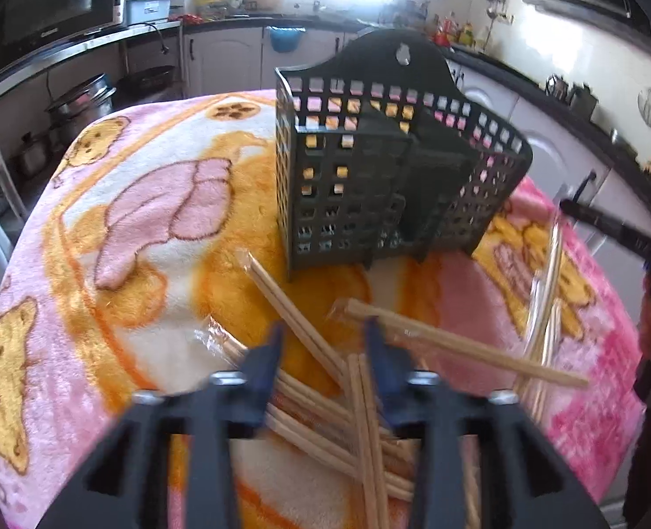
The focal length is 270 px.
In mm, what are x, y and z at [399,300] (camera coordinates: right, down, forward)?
(53, 26, 189)

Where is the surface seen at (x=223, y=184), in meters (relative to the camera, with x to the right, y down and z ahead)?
(-0.100, -0.078, 0.247)

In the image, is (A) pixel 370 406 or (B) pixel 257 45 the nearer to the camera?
(A) pixel 370 406

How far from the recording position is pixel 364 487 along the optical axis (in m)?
0.104

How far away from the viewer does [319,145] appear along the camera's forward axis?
0.120 metres

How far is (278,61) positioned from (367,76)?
1347mm

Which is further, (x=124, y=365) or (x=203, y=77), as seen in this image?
(x=203, y=77)

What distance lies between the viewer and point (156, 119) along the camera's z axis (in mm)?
356

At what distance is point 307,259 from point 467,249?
0.496 feet

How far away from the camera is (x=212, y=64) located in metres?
1.056

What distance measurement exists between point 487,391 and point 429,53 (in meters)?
0.244

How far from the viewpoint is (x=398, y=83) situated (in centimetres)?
16.1

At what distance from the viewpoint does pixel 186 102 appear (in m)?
0.409

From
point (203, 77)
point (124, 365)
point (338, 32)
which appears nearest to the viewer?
point (124, 365)

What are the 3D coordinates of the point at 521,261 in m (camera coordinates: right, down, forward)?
(0.211, -0.003, 0.239)

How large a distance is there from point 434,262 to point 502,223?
0.143 m

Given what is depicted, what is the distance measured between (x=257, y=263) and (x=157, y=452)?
0.143 m

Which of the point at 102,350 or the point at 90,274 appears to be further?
the point at 90,274

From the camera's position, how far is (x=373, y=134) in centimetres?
11.8

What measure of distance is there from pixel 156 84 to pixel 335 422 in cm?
140.7

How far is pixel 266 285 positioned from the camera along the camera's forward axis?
6.86 inches

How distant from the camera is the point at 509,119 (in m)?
0.625

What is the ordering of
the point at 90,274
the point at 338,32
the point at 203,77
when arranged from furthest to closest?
the point at 203,77 > the point at 338,32 > the point at 90,274
